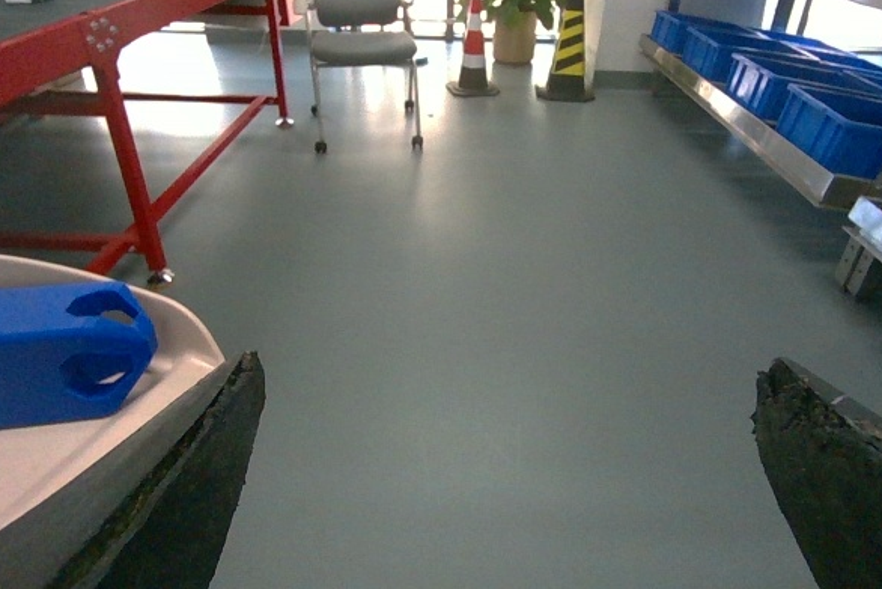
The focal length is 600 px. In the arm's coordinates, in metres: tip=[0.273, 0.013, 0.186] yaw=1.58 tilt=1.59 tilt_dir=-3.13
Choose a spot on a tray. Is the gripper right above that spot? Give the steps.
Tray: at (51, 469)
Going straight down, the gripper lands: below the image
Offset right in the image ≈ -0.170 m
Offset up in the image ≈ 0.085 m
Image right, in the arm's axes = (cos(yaw), sin(yaw)) = (cos(1.58), sin(1.58)) = (-0.009, 1.000)
Image up, in the arm's axes = (-sin(yaw), cos(yaw)) = (-1.000, -0.009)
Move = offset right · image right + offset up · image up = -0.170 · (-0.009, 1.000) + 0.085 · (-1.000, -0.009) = (-0.083, -0.171) m
New position = tip + move = (0.273, 0.013) + (-0.083, -0.171) = (0.190, -0.158) m
Length of the move = √((-0.083)² + (-0.171)²) = 0.190 m
Lined up (within 0.02 m)? 0.190 ≥ 0.02, so no
